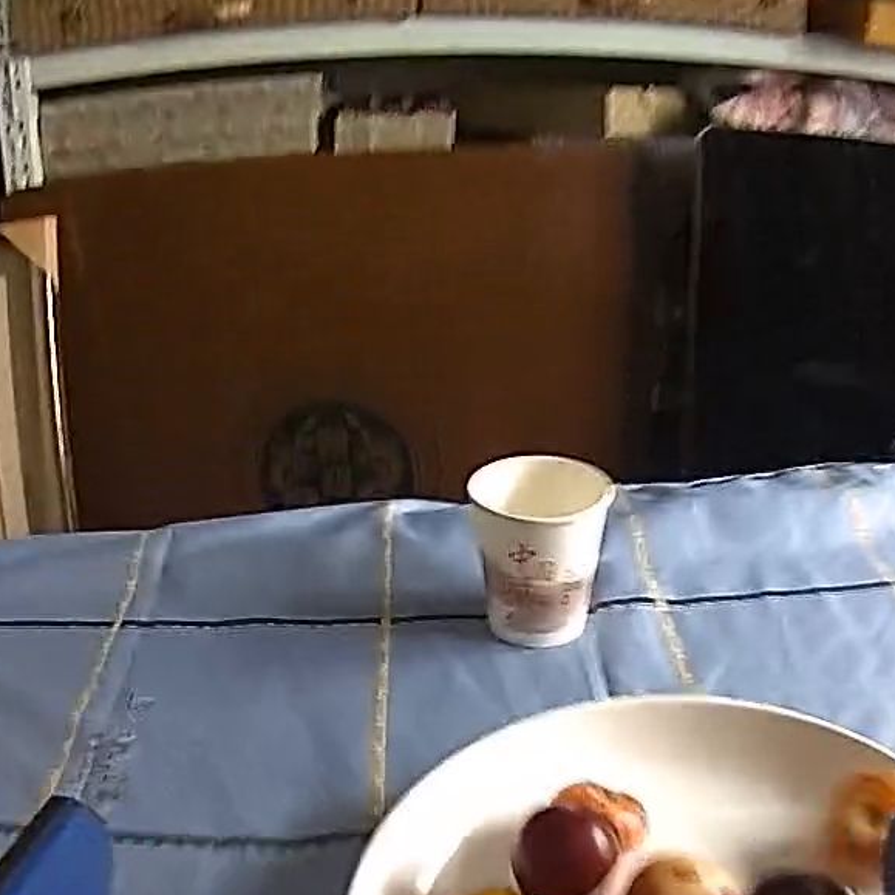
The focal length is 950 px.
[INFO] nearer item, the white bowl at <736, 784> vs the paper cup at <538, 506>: white bowl
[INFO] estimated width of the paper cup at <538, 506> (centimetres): 6.4
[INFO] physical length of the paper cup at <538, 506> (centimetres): 10.2
